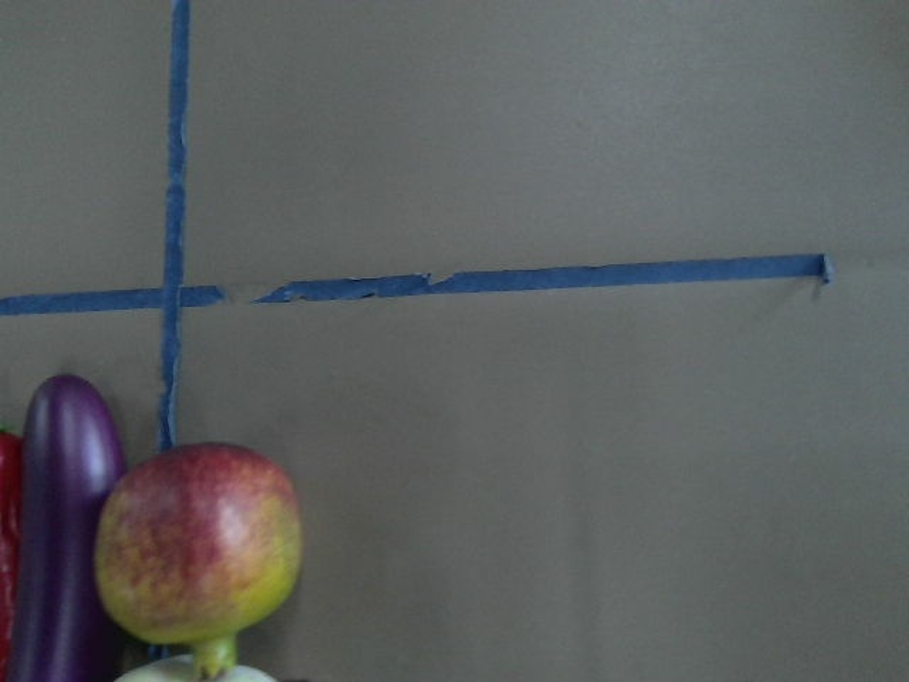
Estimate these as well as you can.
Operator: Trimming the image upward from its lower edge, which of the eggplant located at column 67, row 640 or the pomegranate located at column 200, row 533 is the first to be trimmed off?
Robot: The eggplant.
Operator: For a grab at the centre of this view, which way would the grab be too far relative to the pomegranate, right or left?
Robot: Right.
